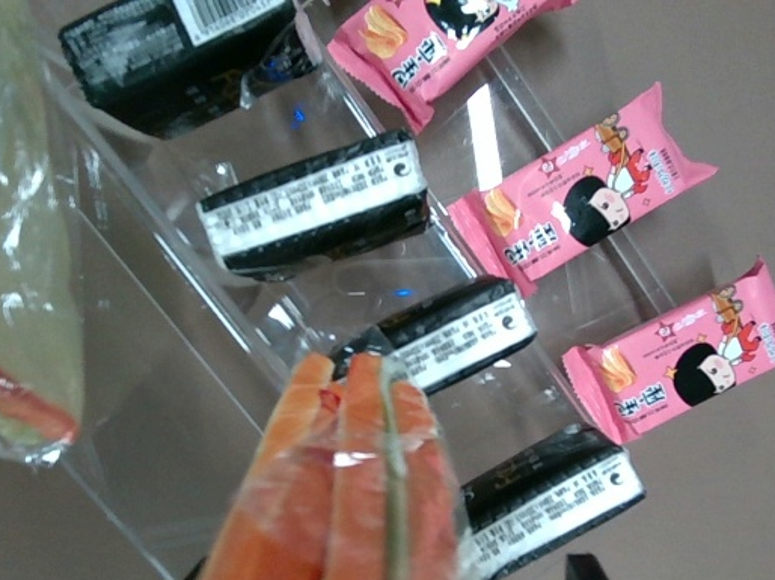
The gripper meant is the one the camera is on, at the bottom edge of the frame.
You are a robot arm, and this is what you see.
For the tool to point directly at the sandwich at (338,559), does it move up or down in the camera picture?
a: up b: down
a

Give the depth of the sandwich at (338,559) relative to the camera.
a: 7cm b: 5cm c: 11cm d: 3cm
c

